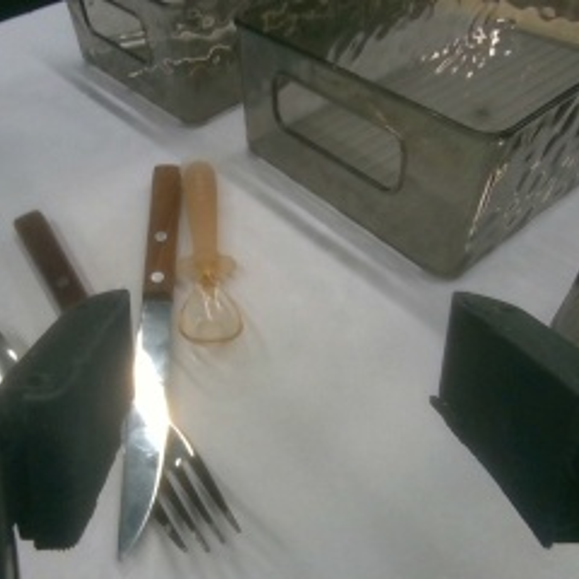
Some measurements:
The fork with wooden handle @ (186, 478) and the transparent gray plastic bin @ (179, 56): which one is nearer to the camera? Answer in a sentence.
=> That's the fork with wooden handle.
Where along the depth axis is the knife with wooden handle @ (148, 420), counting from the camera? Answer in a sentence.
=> Its depth is about 7.8 in.
